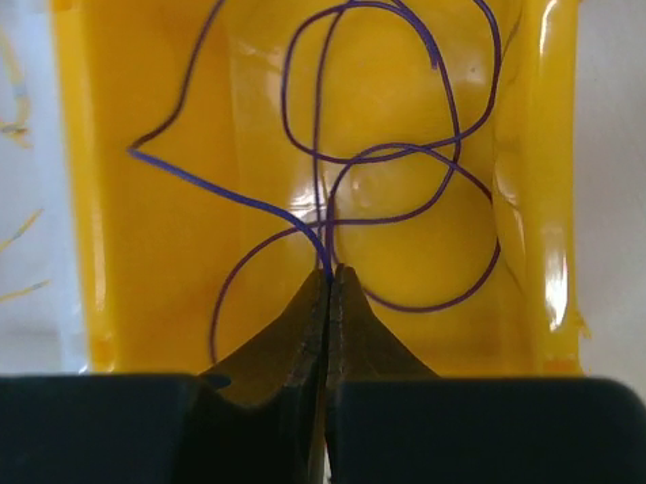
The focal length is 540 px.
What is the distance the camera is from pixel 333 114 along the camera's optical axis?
0.631 ft

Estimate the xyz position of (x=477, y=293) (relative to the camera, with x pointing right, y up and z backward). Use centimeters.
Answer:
(5.6, -1.9, -19.2)

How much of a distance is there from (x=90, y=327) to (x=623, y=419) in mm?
139

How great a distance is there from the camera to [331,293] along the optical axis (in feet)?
0.40

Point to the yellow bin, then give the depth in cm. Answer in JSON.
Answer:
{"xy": [106, 155], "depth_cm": 13.7}

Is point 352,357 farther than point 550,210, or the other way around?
point 550,210

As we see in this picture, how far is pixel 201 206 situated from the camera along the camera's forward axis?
0.597ft

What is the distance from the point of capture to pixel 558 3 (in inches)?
4.02

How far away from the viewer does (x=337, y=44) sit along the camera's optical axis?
0.611 feet

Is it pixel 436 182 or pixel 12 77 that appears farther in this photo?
pixel 12 77

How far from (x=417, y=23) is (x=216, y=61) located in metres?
0.07

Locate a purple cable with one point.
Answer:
(323, 229)

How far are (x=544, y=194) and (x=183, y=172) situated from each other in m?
0.10

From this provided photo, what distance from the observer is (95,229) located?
0.455 ft

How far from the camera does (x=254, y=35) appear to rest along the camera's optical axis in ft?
0.63

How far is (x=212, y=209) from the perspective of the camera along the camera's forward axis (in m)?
0.19

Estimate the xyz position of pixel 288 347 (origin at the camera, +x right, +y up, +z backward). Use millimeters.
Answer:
(-6, -18, -92)

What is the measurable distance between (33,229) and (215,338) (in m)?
0.11

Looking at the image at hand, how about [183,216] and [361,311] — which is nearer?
[361,311]
